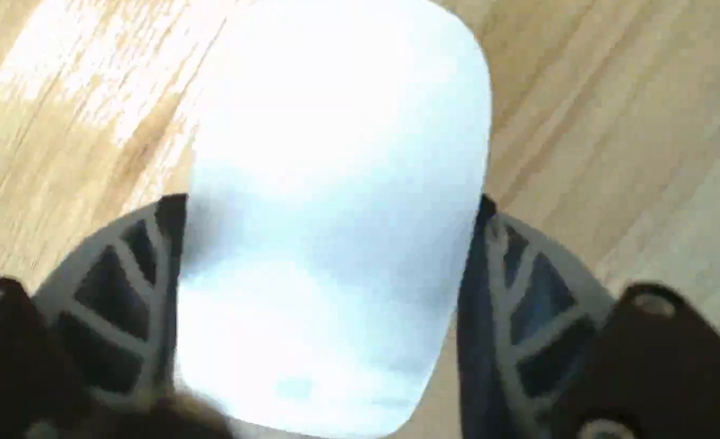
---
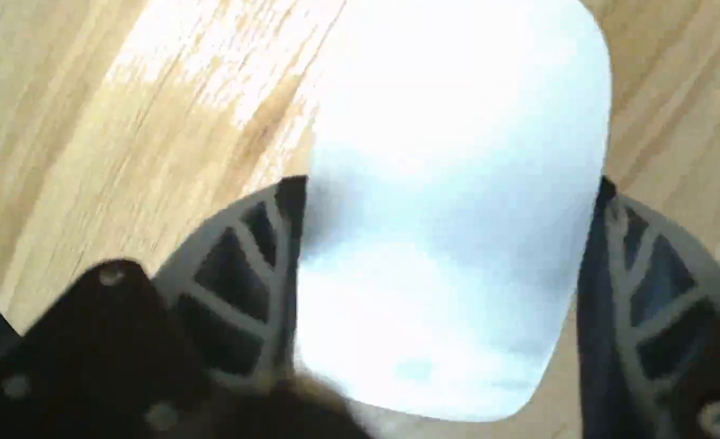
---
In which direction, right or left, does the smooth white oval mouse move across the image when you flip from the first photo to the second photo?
right
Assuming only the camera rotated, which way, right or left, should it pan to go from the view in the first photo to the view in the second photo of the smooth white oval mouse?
left
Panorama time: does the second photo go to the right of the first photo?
no
